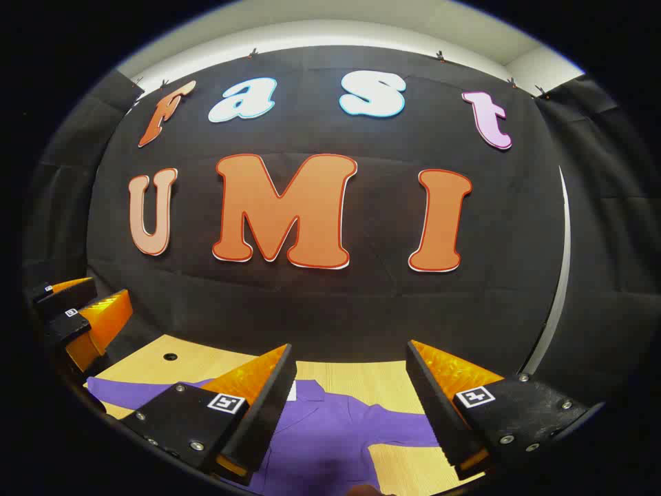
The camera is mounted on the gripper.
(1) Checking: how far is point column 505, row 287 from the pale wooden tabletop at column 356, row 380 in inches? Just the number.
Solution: 23.3
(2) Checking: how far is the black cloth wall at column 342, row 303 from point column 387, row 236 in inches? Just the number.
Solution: 9.1
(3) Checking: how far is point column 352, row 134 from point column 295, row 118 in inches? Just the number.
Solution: 6.1
